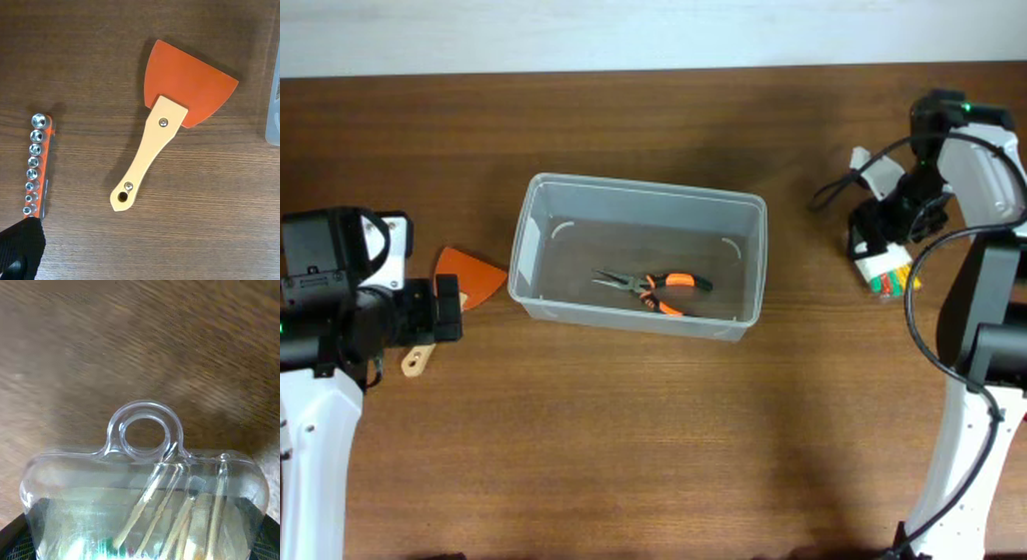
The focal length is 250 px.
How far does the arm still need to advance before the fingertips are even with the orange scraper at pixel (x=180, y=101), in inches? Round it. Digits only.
7
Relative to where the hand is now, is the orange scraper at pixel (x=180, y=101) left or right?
right
